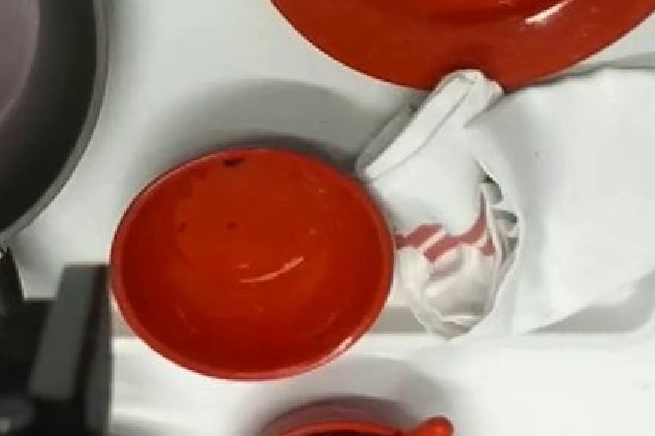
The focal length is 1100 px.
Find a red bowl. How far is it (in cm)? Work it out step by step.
Position in the image: (255, 240)
Edges: (111, 264), (391, 264)
Apparent span = 391 - 111 = 280 px
Real span ~ 16.3 cm
Depth = focal length * real span / apparent span = 1100 * 16.3 / 280 = 64.0 cm
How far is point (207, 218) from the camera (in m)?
0.676
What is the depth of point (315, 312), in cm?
67.8
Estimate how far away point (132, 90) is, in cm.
64.0
